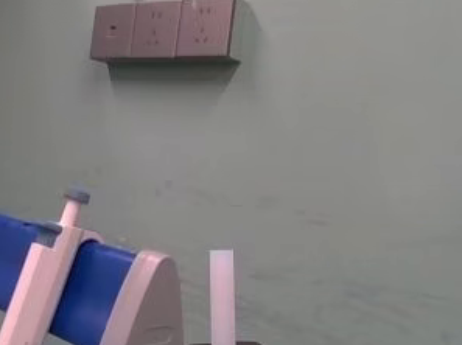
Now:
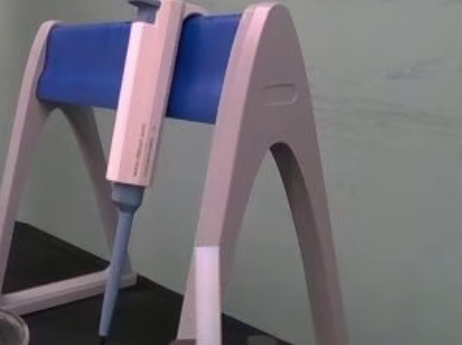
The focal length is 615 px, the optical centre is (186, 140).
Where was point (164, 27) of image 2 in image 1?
[61, 252]
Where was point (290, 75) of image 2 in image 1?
[169, 318]
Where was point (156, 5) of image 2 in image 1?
[57, 231]
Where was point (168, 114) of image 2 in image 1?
[51, 330]
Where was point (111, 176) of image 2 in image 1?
out of view
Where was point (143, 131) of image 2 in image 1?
out of view
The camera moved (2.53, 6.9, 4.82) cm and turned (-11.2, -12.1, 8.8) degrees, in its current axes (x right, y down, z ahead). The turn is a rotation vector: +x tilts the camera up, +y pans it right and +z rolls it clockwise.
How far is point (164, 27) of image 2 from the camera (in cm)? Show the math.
Same point in image 1: (61, 252)
Lens distortion: small
With the camera's turn undone = (61, 252) rotated by (11.2, 12.1, -8.8) degrees = (202, 137)
Parallax in y = 137 - 27 = 110 px
Pixels from centre = 137 - 140 = -3 px
Depth = (focal length * move down - pixels from centre * move ahead) / parallax = (615 * 6.9 - (-3) * 4.82) / 110 = (4243.5 - (-14.46)) / 110 = 4257.96 / 110 = 38.7 cm
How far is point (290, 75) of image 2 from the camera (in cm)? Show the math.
Same point in image 1: (169, 318)
Lens distortion: small
With the camera's turn undone = (169, 318) rotated by (11.2, 12.1, -8.8) degrees = (316, 186)
Parallax in y = 186 - 75 = 111 px
Pixels from centre = 186 - 140 = 46 px
Depth = (focal length * move down - pixels from centre * move ahead) / parallax = (615 * 6.9 - 46 * 4.82) / 111 = (4243.5 - 221.72) / 111 = 4021.78 / 111 = 36.2 cm
